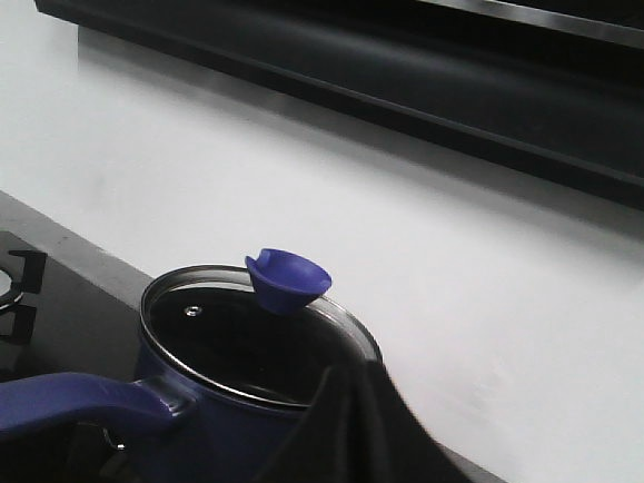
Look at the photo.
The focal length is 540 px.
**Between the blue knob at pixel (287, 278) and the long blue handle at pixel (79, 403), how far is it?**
About 16.9 cm

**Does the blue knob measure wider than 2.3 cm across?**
Yes

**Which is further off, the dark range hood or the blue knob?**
The dark range hood

